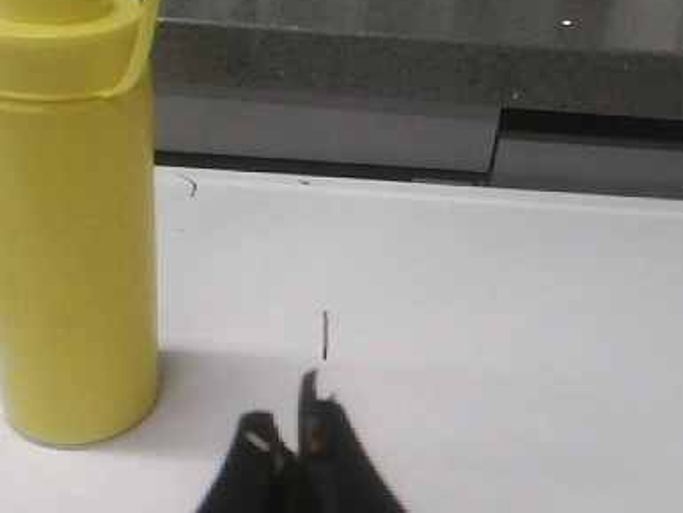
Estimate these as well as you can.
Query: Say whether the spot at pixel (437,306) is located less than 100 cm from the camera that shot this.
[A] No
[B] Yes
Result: [B]
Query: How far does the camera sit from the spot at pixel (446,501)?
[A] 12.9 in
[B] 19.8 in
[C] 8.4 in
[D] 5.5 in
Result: [A]
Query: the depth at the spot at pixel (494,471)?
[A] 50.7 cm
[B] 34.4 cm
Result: [B]
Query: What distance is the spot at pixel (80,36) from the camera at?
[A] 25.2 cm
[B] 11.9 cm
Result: [A]
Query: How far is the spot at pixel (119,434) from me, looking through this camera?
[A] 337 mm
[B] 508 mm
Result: [A]
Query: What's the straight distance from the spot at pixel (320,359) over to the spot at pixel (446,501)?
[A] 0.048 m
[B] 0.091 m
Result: [B]
